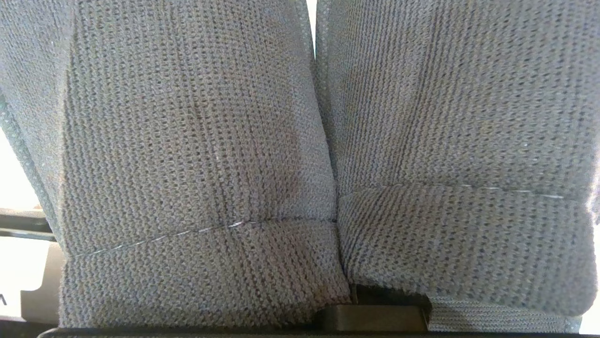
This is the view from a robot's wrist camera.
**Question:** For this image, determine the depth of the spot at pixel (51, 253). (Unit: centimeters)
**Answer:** Roughly 30.3 centimeters from the viewpoint.

